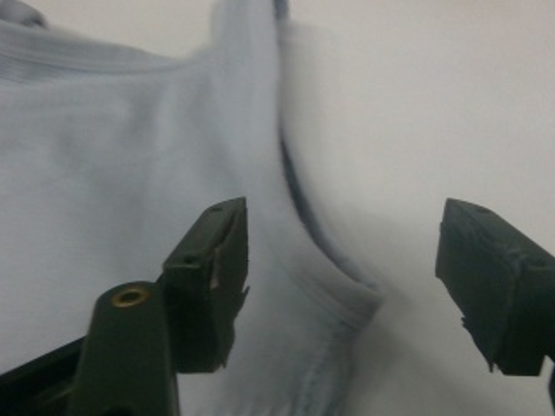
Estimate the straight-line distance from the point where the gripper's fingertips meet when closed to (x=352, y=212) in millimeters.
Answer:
64

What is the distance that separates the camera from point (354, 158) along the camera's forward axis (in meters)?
0.188

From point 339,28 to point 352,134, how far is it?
9.0cm

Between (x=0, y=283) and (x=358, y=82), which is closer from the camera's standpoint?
(x=0, y=283)

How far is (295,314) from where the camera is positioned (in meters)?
0.144

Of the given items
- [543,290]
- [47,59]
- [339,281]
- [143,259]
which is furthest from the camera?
[47,59]

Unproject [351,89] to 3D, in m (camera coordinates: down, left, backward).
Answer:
(-0.068, -0.042, -0.213)

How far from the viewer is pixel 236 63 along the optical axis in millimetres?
222

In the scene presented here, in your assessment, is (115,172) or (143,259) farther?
(115,172)

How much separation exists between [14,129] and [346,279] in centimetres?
20.1

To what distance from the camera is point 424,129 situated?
0.193 meters

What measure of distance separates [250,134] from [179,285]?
0.135m

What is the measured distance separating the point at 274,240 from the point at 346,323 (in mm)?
47

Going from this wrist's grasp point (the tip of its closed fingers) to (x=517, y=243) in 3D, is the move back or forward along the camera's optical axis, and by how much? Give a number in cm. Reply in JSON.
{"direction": "back", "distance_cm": 4.0}

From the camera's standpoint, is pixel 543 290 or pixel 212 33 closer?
pixel 543 290

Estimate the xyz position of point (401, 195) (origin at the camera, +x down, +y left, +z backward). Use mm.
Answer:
(-6, -59, -175)

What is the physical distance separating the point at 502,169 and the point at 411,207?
0.052 metres

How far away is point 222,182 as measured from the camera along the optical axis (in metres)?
0.187

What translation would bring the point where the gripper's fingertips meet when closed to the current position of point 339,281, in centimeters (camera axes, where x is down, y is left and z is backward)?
(2.3, -0.7, -3.6)

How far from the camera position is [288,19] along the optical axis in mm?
250

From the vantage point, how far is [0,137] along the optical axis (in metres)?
0.218

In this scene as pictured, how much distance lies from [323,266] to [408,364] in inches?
1.94

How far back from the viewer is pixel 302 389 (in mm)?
125

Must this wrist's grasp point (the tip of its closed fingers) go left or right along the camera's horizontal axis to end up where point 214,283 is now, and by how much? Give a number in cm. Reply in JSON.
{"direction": "left", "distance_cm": 3.0}

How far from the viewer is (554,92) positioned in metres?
0.198

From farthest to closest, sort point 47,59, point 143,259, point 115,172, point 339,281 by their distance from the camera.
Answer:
1. point 47,59
2. point 115,172
3. point 143,259
4. point 339,281

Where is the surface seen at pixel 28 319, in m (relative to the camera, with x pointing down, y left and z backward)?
(0.047, 0.103, -0.165)
